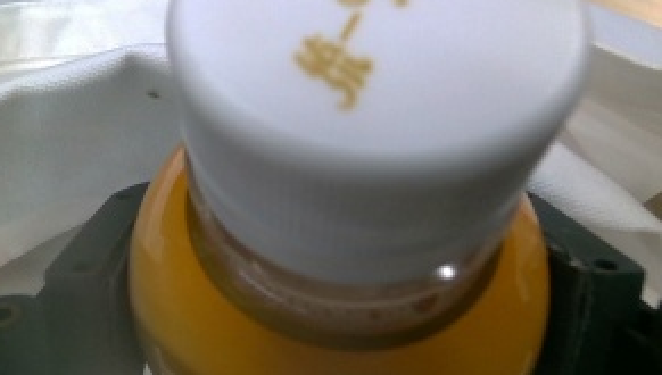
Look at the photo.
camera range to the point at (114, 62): 12.4cm
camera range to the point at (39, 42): 19.7cm
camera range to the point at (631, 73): 12.3cm
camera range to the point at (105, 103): 13.4cm
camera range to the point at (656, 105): 12.6cm
